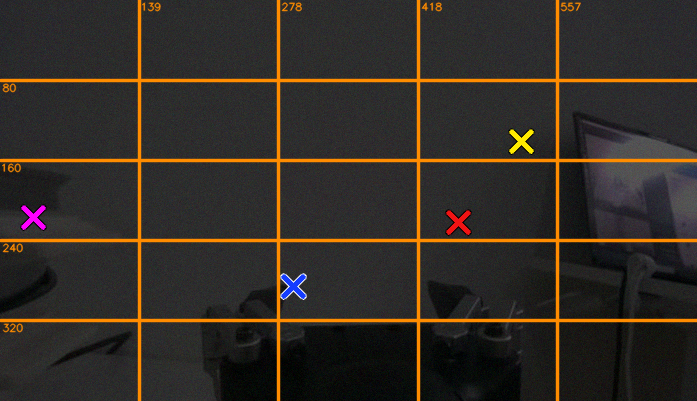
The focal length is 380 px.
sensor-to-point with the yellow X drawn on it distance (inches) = 26.6
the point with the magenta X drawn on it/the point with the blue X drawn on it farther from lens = point with the blue X drawn on it
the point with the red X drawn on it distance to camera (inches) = 25.2
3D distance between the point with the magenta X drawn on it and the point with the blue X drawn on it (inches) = 15.7
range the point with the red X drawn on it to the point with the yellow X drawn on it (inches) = 7.4
